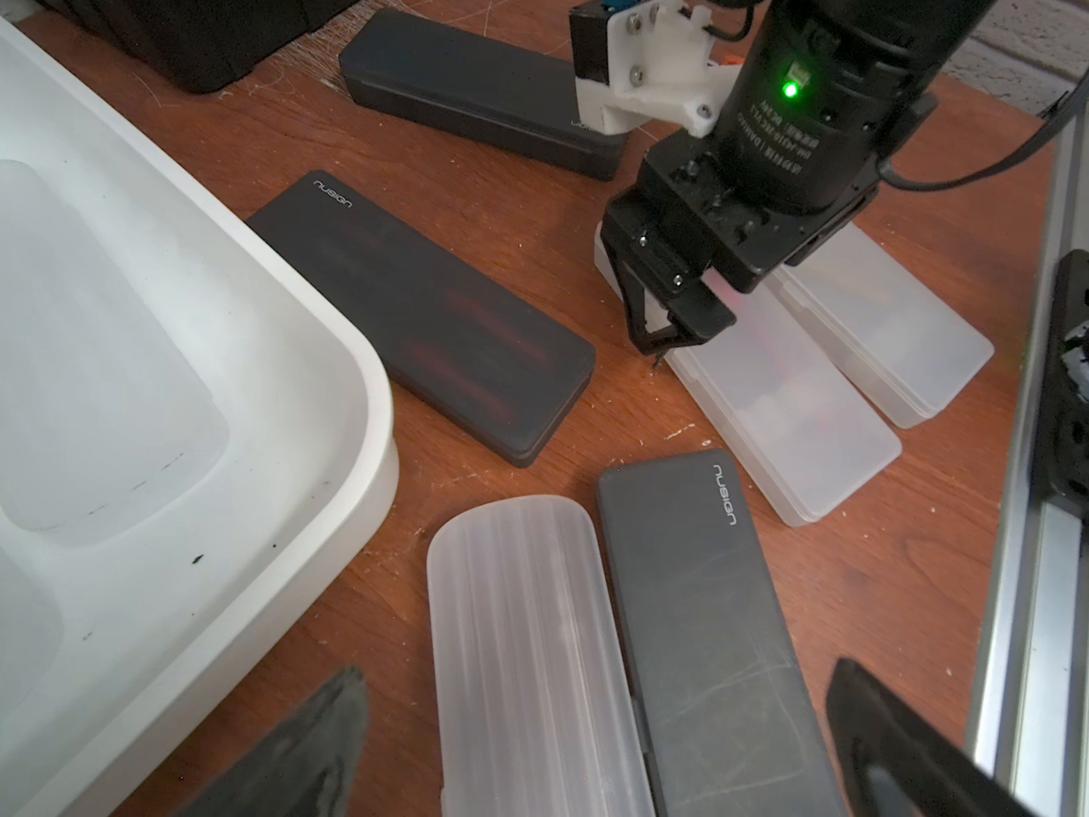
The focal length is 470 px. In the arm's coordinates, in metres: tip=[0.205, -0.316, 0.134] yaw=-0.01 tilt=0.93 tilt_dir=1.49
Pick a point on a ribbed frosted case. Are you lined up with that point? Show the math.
Ribbed frosted case: pixel (522, 654)
Where the gripper would land if lowered vertically: (577, 669)
Error right in the picture ≈ -0.023 m
Error up in the picture ≈ 0.005 m
Picture right, in the arm's axes = (cos(yaw), sin(yaw)) = (cos(-0.01), sin(-0.01)) = (1.000, -0.010)
Picture up, in the arm's axes = (-sin(yaw), cos(yaw)) = (0.010, 1.000)
Move = error right · picture right + error up · picture up = -0.023 · (1.000, -0.010) + 0.005 · (0.010, 1.000) = (-0.023, 0.005) m
Goal = tip + move = (0.205, -0.316) + (-0.023, 0.005) = (0.182, -0.311) m
Length of the move = √((-0.023)² + 0.005²) = 0.024 m
Lined up (within 0.02 m)? 0.024 ≥ 0.02, so no
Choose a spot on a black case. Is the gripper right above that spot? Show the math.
Black case: pixel (710, 633)
Where the gripper would land if lowered vertically: (577, 669)
Error right in the picture ≈ 0.055 m
Error up in the picture ≈ 0.013 m
Picture right, in the arm's axes = (cos(yaw), sin(yaw)) = (cos(-0.01), sin(-0.01)) = (1.000, -0.010)
Picture up, in the arm's axes = (-sin(yaw), cos(yaw)) = (0.010, 1.000)
Move = error right · picture right + error up · picture up = 0.055 · (1.000, -0.010) + 0.013 · (0.010, 1.000) = (0.055, 0.012) m
Goal = tip + move = (0.205, -0.316) + (0.055, 0.012) = (0.260, -0.304) m
Length of the move = √(0.055² + 0.012²) = 0.056 m
Lined up (within 0.02 m)? 0.056 ≥ 0.02, so no
